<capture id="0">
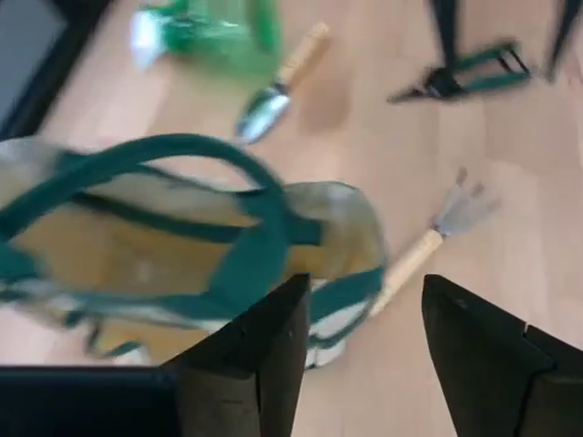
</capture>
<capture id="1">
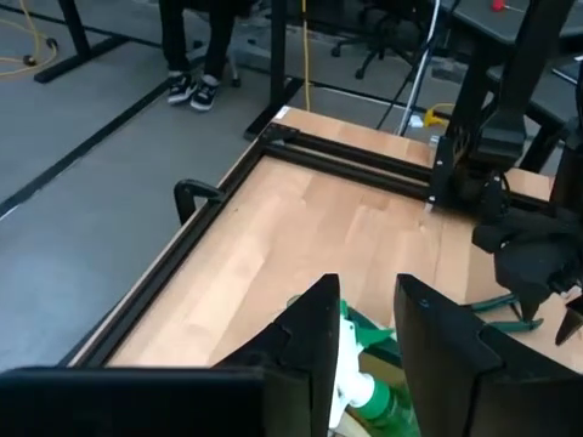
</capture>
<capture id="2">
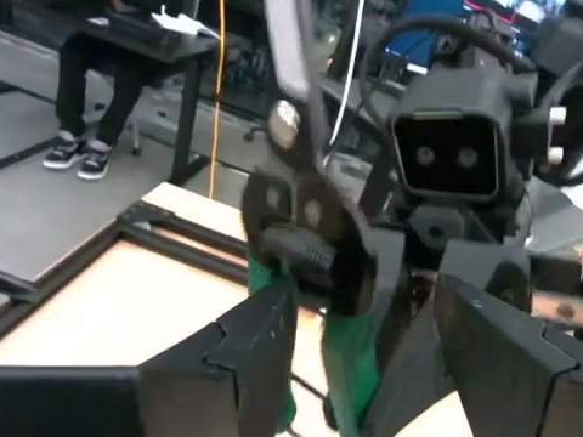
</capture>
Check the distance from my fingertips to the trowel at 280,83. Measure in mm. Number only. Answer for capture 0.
341
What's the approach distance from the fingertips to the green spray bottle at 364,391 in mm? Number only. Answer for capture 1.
140
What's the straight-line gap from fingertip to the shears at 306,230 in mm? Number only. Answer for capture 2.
24
